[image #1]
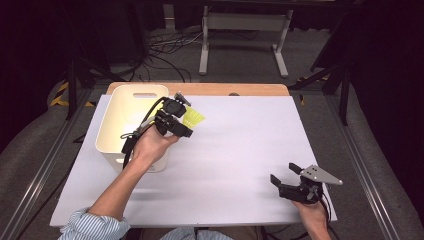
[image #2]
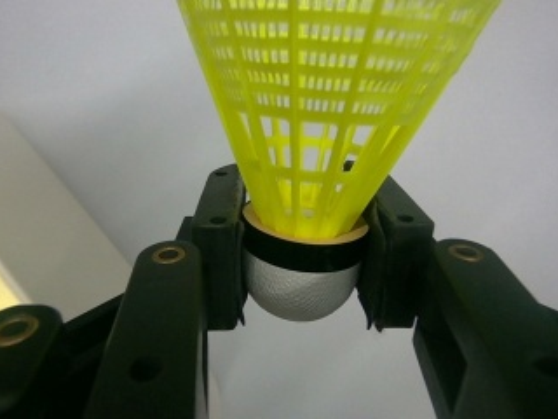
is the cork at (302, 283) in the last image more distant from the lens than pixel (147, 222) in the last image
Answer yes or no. no
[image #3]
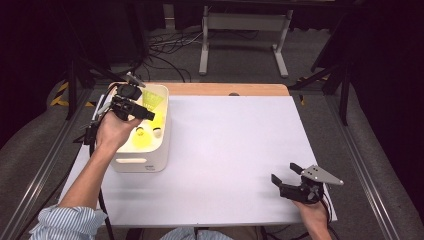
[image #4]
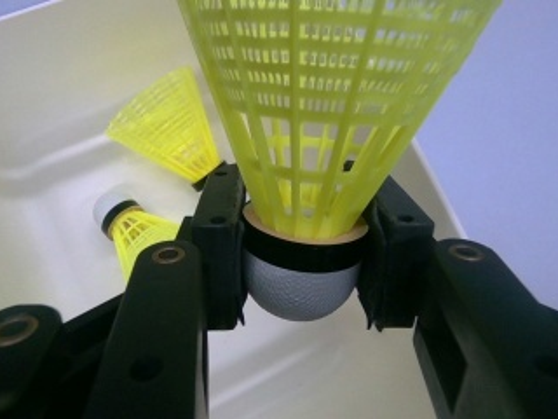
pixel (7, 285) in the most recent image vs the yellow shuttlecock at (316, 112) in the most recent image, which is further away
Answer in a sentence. Of pixel (7, 285) in the most recent image and the yellow shuttlecock at (316, 112) in the most recent image, the one with the larger depth is pixel (7, 285) in the most recent image.
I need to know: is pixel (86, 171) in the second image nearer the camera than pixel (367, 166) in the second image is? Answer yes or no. no
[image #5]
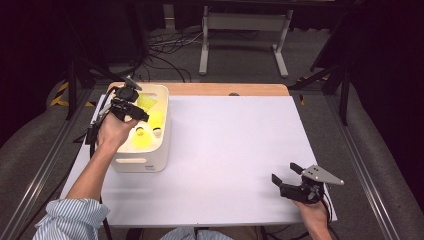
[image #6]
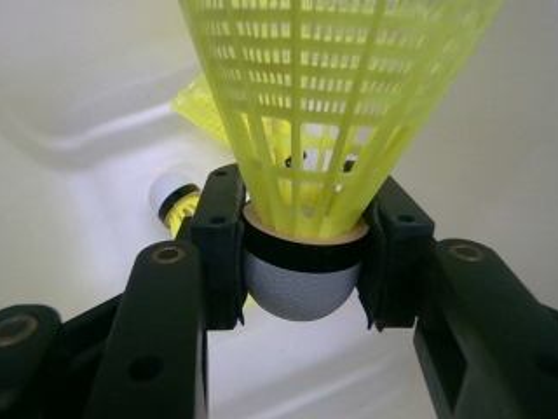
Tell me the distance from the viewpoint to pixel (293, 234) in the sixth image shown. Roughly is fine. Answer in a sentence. The depth of pixel (293, 234) in the sixth image shown is 9 cm.
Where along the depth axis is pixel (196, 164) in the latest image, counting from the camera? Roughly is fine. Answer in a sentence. The distance from the camera to pixel (196, 164) in the latest image is 22 cm.
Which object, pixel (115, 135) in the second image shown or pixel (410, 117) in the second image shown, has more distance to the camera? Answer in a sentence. Of the pair pixel (115, 135) in the second image shown and pixel (410, 117) in the second image shown, the one farther out is pixel (115, 135) in the second image shown.
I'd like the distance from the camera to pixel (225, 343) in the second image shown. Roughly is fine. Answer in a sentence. Along the camera's viewing axis, pixel (225, 343) in the second image shown is 23 cm out.
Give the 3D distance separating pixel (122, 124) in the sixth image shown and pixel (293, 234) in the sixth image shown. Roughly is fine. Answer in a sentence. As the crow flies, pixel (122, 124) in the sixth image shown to pixel (293, 234) in the sixth image shown is 17 cm.
